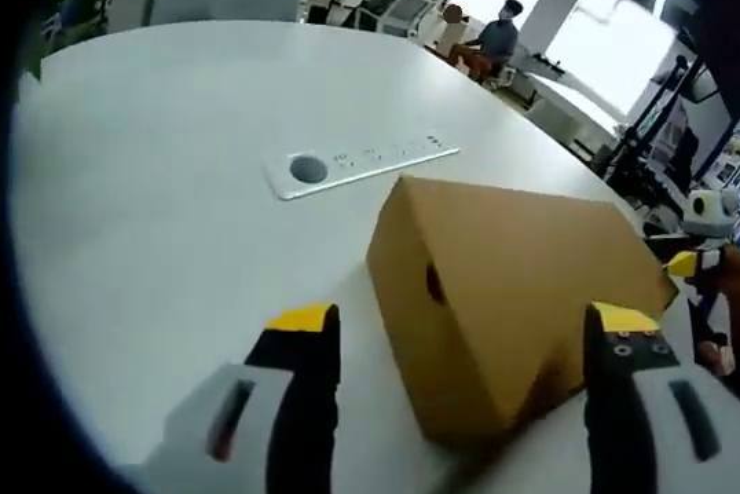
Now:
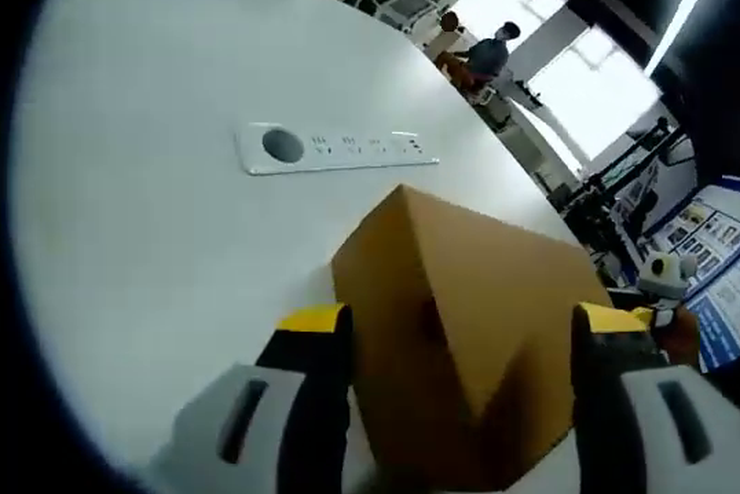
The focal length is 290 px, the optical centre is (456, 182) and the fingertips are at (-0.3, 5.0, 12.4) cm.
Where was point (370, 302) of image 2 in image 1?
[397, 287]
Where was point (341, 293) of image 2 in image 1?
[377, 281]
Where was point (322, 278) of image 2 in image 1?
[361, 273]
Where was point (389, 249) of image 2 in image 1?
[401, 237]
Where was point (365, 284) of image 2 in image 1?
[390, 271]
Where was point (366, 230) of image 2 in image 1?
[383, 224]
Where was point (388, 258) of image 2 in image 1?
[402, 245]
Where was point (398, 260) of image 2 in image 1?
[409, 246]
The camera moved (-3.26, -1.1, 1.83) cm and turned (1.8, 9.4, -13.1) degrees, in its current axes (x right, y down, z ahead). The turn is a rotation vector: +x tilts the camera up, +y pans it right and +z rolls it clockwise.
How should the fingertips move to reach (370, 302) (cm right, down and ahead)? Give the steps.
Match in image 1: (397, 287)
Lens distortion: small
With the camera's turn undone = (397, 287) rotated by (-1.8, -9.4, 13.1) degrees = (319, 281)
Disparity in x = 319 − 370 = -51 px
Pixels from centre = 319 − 456 = -137 px
Depth = (focal length × move right − pixels from centre × move ahead) / disparity = (290 × (-3.26) − (-137) × 1.83) / (-51) = (-945.4 − (-250.71)) / (-51) = -694.69 / (-51) = 13.6 cm
Right of the camera ≈ -4.4 cm
Down from the camera ≈ 6.2 cm
Offset = (right, down, depth) − fingertips = (-4.4, 6.2, 13.6) − (-0.3, 5.0, 12.4) = (-4.1, 1.2, 1.2) cm
Would closing now pinch that exact spot? maybe
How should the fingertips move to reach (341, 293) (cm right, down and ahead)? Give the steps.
Match in image 1: (377, 281)
Lens distortion: too large to triangulate
Estimated depth ≈ 16.4 cm
Right of the camera ≈ -7.3 cm
Down from the camera ≈ 7.1 cm
Offset = (right, down, depth) − fingertips = (-7.3, 7.1, 16.4) − (-0.3, 5.0, 12.4) = (-7.0, 2.1, 4.0) cm
Would closing now pinch that exact spot? no
